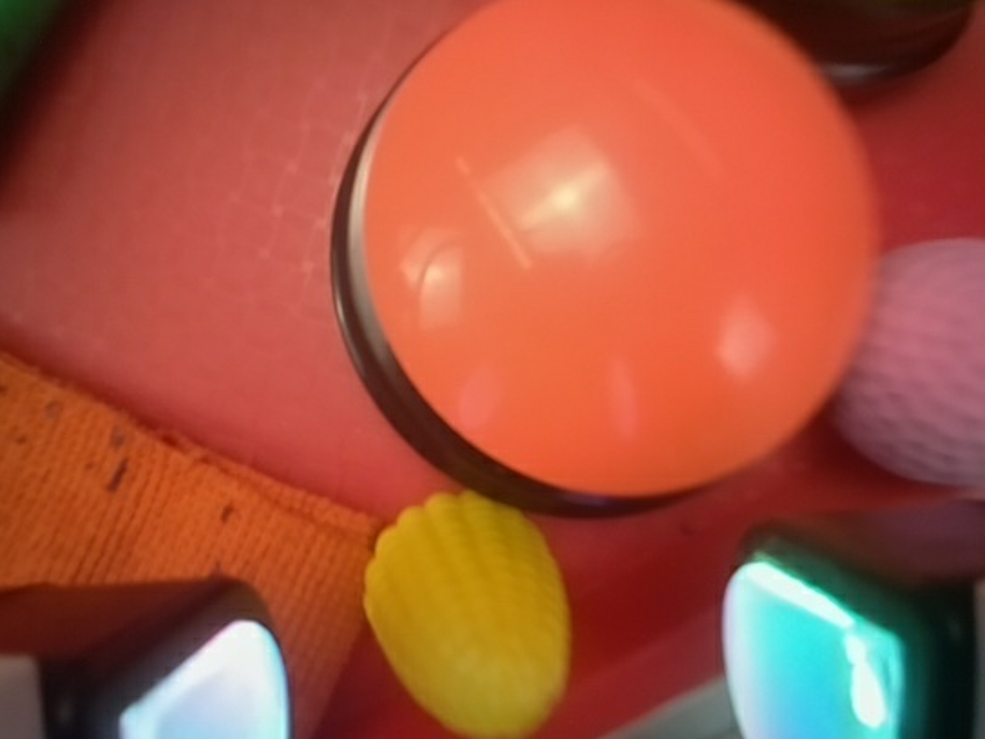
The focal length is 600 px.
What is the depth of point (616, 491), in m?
0.078
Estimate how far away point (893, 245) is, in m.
0.118
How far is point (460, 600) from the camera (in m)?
0.081
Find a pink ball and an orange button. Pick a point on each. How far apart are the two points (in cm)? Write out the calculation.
Pink ball: pixel (967, 366), depth ~ 7.9 cm
Orange button: pixel (605, 230), depth ~ 7.5 cm
Difference across the image ~ 5.4 cm
Depth difference = 7.9 - 7.5 = 0.4 cm
Distance = sqrt(difference across the image**2 + depth difference**2) = sqrt(5.4**2 + 0.4**2) = 5.4 cm
